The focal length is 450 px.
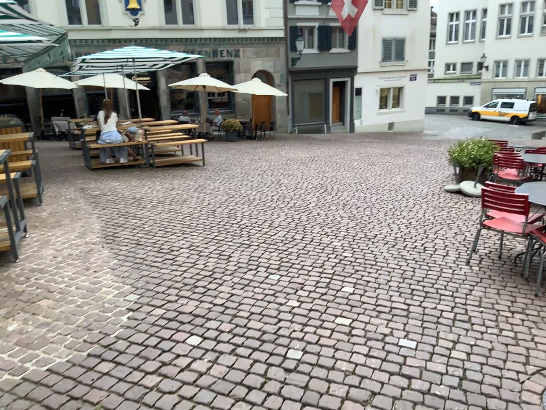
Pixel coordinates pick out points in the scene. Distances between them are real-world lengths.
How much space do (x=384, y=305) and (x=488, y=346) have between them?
30.7 inches

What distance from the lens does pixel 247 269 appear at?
4156mm

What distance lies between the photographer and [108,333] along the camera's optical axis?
289 centimetres

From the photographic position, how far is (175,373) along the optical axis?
2.48 m

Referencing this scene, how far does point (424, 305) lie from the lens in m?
3.46

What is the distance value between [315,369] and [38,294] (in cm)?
223

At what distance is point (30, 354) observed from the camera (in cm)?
265

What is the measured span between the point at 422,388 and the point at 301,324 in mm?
929

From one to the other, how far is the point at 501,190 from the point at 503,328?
4.40 ft

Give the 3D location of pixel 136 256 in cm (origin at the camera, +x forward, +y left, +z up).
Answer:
(436, 127, -49)

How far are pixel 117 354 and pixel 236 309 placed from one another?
0.93m

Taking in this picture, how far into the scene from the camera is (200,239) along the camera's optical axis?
494cm

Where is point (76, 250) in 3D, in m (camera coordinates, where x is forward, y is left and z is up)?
(4.50, 1.91, -0.44)

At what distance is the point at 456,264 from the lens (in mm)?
4363

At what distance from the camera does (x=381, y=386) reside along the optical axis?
7.95 feet

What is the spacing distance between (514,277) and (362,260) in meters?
1.34

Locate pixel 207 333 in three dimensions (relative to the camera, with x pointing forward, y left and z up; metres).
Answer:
(2.93, 0.40, -0.83)

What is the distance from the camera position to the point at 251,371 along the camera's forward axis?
252cm
